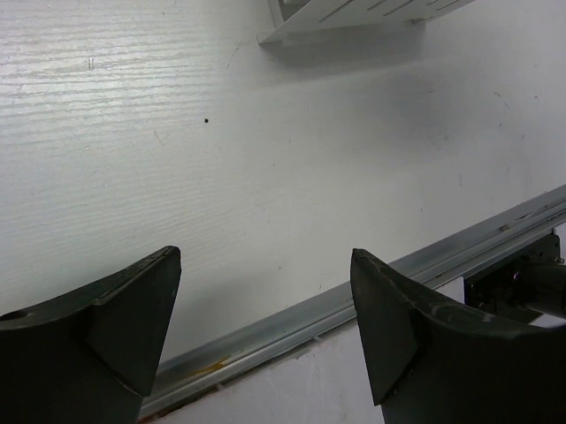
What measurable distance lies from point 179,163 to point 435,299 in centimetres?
19.2

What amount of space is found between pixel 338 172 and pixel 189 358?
0.627ft

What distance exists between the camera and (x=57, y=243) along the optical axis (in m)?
0.21

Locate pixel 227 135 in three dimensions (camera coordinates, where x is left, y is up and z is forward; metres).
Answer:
(0.035, 0.058, 0.252)

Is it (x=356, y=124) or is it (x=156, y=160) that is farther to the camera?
(x=356, y=124)

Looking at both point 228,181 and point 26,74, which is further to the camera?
point 228,181

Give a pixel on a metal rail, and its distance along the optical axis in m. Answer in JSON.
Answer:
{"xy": [331, 308], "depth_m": 0.320}

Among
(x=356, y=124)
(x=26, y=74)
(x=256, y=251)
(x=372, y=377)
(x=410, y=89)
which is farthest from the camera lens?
(x=410, y=89)

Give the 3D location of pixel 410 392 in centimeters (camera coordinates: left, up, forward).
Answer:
(-3.2, -4.2, 8.2)

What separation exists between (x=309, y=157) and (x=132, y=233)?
0.488 feet

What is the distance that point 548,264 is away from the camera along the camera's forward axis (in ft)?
1.35

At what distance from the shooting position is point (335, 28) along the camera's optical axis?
11.31 inches

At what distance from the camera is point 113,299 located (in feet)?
0.29

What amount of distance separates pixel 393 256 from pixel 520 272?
209 mm

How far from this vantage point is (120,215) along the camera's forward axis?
8.81 inches

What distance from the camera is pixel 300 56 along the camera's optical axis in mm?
274

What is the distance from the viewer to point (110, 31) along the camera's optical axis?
0.21m

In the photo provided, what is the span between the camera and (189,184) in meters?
0.24
